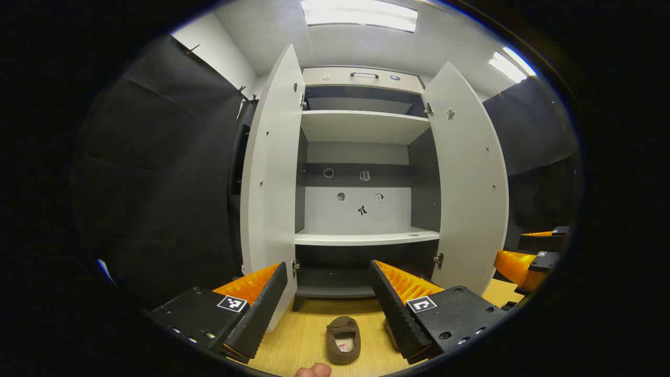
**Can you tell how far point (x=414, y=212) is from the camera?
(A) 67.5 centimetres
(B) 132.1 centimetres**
(A)

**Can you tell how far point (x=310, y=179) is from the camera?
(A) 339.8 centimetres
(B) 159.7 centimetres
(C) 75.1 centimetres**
(C)

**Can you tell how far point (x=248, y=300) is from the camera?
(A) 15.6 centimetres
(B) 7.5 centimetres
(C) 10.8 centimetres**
(B)

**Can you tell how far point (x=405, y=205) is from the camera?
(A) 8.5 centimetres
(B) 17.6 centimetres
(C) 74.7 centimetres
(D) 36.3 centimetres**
(C)

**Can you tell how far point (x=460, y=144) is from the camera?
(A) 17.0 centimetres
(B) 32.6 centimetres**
(B)

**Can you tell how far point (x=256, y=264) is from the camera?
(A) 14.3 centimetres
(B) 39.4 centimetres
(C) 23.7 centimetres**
(C)

